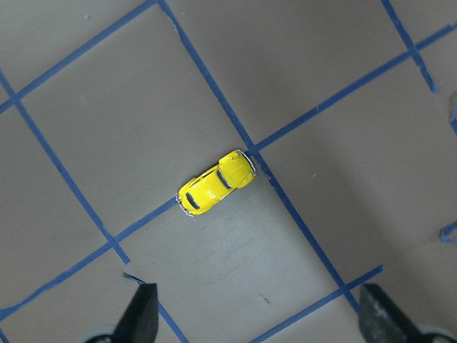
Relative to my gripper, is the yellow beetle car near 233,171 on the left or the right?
left
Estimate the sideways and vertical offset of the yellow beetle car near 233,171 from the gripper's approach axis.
Shift 0.010 metres to the left and 0.028 metres up.
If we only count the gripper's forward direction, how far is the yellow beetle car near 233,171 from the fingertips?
Estimated 0.272 metres.
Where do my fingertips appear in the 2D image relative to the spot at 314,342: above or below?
The fingertips appear above the spot at 314,342 in the 2D image.
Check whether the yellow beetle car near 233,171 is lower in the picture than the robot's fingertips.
No.
